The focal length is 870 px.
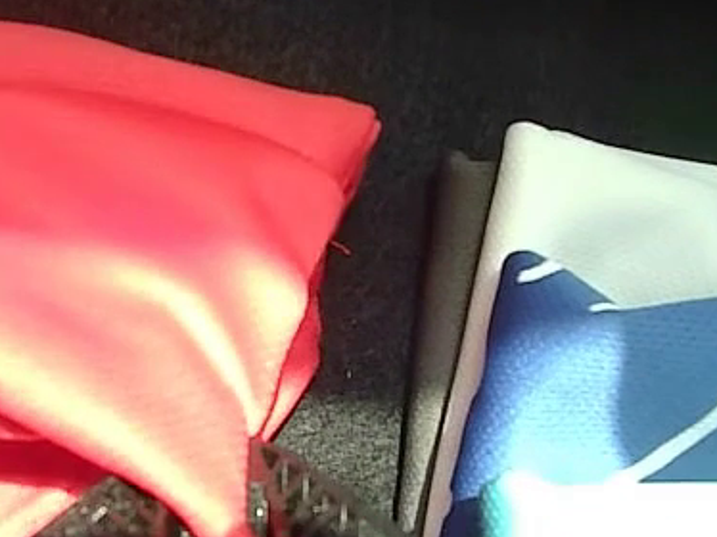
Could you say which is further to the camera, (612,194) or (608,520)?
(612,194)

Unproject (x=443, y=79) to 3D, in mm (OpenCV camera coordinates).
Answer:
(17, -39, 187)

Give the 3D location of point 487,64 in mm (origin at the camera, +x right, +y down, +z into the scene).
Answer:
(26, -42, 188)

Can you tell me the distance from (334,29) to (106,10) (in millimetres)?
46

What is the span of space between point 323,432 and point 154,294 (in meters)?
0.065

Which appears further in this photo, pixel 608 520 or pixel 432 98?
pixel 432 98

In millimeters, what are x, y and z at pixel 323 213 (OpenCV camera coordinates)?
(-6, -9, 143)

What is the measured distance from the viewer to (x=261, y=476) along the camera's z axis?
0.399 ft

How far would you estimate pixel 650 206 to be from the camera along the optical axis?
0.169m

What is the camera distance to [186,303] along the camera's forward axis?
129 millimetres

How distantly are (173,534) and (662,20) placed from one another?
14.8cm

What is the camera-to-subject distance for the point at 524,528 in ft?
0.400

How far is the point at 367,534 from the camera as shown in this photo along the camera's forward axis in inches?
4.21

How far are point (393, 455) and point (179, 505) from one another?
7.6cm

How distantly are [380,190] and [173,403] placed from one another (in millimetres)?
77

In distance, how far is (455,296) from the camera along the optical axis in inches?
6.93

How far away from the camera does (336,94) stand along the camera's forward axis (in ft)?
0.599

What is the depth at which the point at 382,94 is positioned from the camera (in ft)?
0.605

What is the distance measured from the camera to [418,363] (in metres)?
0.179

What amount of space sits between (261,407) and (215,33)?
8.5cm
